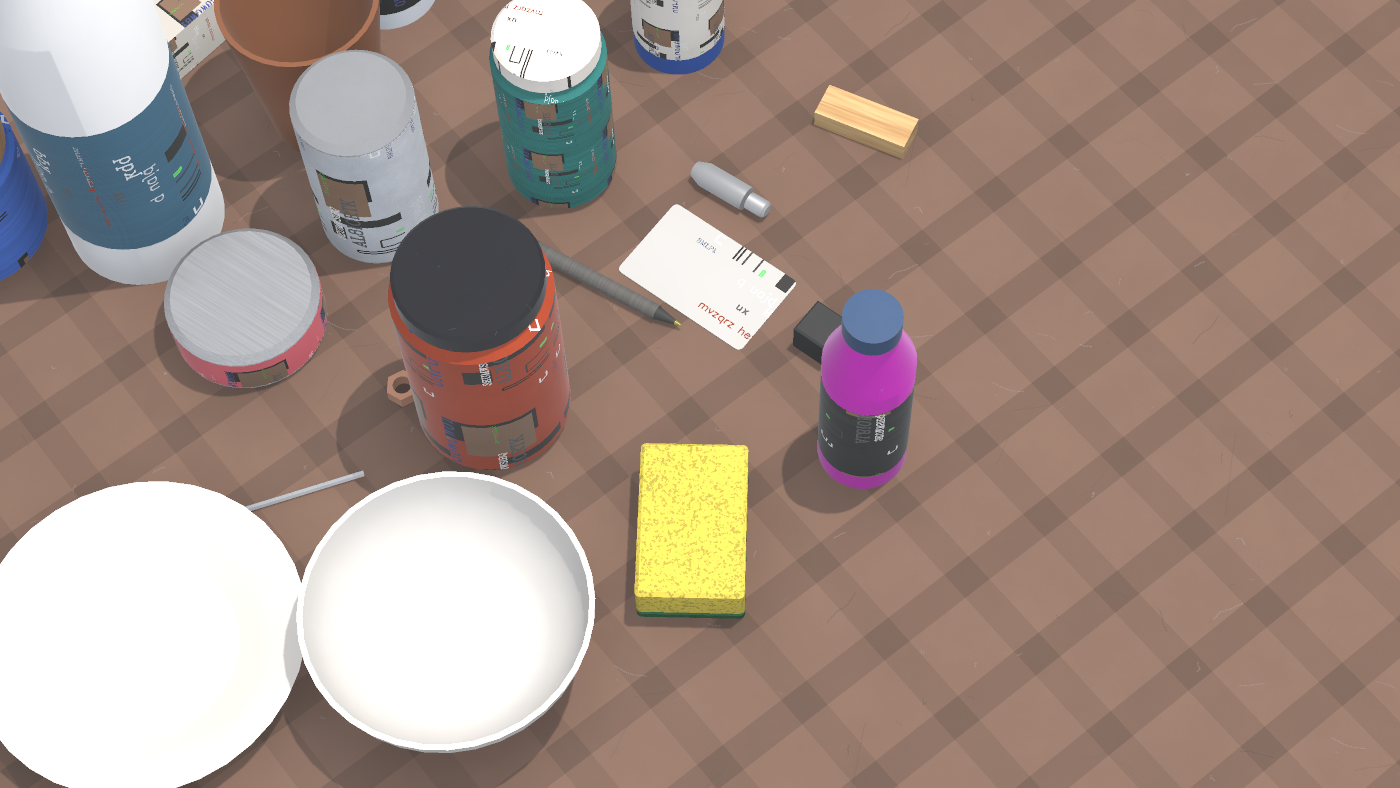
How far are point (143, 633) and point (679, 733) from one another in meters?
0.28

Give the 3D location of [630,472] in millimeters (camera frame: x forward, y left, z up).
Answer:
(1396, 37, -42)

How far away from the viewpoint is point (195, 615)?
136.0 cm

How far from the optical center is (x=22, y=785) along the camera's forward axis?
1.32 meters

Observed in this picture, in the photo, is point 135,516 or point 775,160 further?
point 775,160

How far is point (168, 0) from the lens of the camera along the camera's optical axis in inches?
58.72

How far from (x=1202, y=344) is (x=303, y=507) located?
0.50 meters

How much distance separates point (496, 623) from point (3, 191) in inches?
13.96

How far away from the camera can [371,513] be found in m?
1.34

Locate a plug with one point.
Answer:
(729, 188)

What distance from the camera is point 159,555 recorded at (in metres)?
1.38

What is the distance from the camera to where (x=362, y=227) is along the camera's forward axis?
1416 millimetres

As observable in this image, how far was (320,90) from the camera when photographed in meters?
1.36

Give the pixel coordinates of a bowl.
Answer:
[446,611]

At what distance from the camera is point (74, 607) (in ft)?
4.47

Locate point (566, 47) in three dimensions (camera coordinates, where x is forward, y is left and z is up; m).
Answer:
(1.358, 0.070, 0.181)

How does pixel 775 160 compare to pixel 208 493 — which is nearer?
pixel 208 493

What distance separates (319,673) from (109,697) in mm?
123
